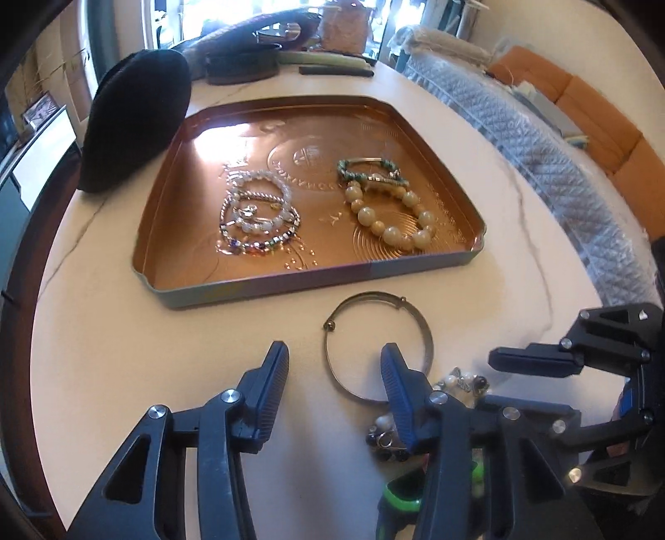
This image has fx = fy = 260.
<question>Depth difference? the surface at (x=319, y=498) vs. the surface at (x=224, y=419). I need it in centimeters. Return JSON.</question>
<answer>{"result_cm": 3.0}</answer>
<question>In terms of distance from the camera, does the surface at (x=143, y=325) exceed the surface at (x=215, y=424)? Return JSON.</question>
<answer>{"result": true}</answer>
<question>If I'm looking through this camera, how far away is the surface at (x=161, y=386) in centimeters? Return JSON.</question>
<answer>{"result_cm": 10.8}</answer>
